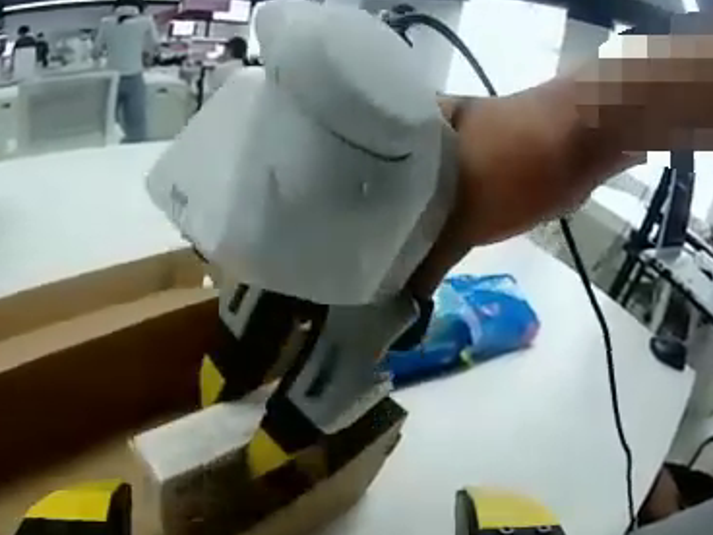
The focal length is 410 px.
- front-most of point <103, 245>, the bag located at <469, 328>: The bag located at <469, 328>.
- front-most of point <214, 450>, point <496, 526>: Point <496, 526>.
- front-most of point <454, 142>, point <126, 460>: Point <454, 142>.
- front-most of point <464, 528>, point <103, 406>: Point <464, 528>.
